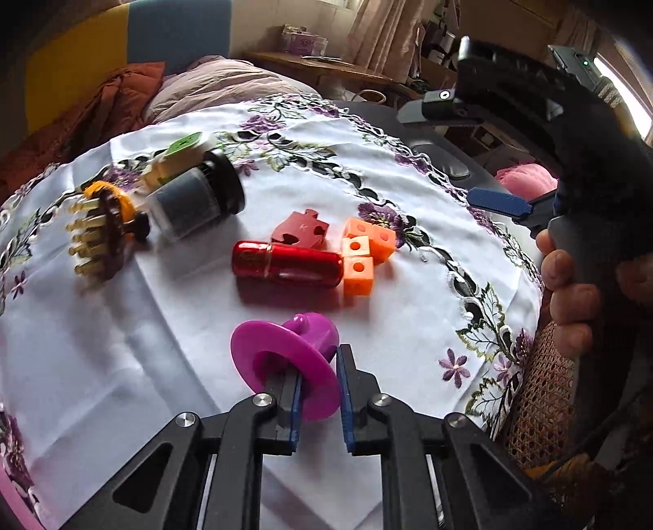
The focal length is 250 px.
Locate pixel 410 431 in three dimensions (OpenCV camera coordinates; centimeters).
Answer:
(2.5, 4.0, 5.7)

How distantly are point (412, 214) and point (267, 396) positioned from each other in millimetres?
238

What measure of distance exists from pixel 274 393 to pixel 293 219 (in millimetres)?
141

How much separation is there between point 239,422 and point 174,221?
13.9 cm

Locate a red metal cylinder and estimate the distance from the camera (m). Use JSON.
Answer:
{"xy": [288, 263], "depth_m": 0.153}

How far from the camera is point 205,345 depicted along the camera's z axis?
132mm

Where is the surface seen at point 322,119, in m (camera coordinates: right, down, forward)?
(0.002, -0.275, 0.352)

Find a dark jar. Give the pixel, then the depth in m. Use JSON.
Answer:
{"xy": [196, 198], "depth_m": 0.149}

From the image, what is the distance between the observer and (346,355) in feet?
0.336

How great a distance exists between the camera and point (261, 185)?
0.225 metres

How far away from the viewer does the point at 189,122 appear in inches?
10.68

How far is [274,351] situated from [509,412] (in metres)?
0.217

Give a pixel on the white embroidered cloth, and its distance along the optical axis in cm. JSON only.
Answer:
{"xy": [123, 326], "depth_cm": 12.1}

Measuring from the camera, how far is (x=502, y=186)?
45.5 centimetres

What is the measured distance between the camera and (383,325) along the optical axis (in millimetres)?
168

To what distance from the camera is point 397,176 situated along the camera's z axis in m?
0.290

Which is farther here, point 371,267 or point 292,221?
point 292,221

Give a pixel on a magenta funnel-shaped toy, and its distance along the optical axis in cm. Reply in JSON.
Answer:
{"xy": [286, 355], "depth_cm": 8.7}

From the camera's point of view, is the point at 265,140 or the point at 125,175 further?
the point at 265,140

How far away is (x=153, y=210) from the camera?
0.137 meters

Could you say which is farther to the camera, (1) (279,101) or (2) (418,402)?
(1) (279,101)
